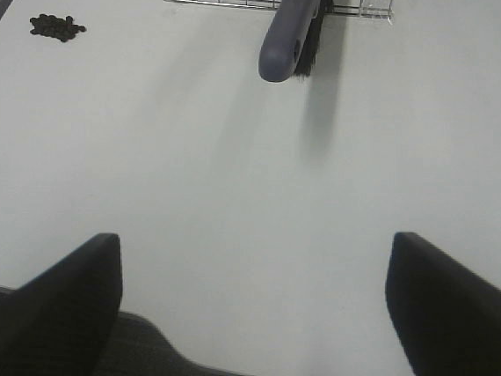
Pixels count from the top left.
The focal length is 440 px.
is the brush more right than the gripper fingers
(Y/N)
Y
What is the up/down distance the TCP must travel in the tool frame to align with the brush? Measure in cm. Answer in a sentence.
Jog 4.7 cm up.
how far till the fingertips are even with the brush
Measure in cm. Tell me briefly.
About 26.4 cm, forward only.
